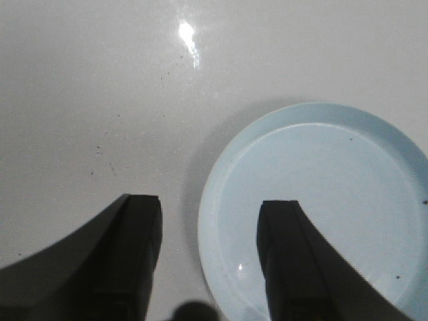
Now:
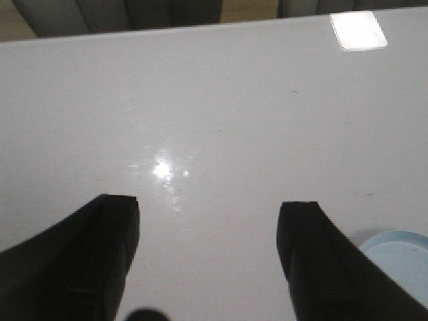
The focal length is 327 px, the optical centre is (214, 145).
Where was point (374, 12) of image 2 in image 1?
out of view
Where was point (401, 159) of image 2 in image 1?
out of view
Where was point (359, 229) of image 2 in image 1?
out of view
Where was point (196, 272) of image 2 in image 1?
[282, 79]
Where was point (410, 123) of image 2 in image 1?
out of view
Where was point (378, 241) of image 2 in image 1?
out of view
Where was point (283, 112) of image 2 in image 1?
out of view
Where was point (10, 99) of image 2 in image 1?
out of view
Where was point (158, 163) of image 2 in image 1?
out of view
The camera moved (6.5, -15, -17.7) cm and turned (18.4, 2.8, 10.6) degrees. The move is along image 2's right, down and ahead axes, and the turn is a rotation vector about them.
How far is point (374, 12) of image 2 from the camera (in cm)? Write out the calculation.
Same point in image 1: out of view, so can't triangulate
Estimated depth ≈ 71.5 cm
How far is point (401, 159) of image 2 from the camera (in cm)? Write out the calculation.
Same point in image 1: out of view, so can't triangulate
Estimated depth ≈ 55.1 cm
